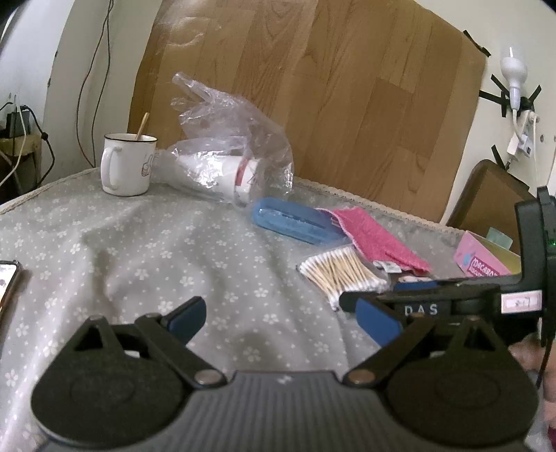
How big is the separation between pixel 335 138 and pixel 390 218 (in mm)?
213

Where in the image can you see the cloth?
(375,240)

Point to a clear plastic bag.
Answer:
[229, 146]

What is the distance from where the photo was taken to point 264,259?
267 millimetres

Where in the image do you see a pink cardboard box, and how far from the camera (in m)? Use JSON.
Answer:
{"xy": [483, 259], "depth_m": 0.368}

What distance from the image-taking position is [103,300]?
145 mm

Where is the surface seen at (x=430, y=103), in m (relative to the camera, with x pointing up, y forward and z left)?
(0.282, 0.424, -0.304)

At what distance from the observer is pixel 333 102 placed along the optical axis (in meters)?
0.439

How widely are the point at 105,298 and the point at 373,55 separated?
1.798 ft

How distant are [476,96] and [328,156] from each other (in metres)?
0.402

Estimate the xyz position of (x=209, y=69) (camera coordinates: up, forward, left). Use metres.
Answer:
(0.334, 0.417, 0.148)

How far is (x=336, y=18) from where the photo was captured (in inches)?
13.89

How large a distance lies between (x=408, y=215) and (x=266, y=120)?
0.367 m

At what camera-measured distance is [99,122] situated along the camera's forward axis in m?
0.443

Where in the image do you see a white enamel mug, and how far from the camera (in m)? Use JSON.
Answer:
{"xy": [127, 163], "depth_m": 0.300}

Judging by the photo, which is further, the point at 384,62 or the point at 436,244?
the point at 436,244

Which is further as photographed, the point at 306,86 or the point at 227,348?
the point at 306,86

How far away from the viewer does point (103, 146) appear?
46.8cm

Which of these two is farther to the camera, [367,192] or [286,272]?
[367,192]

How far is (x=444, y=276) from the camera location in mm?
375

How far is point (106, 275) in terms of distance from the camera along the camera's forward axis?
0.169m
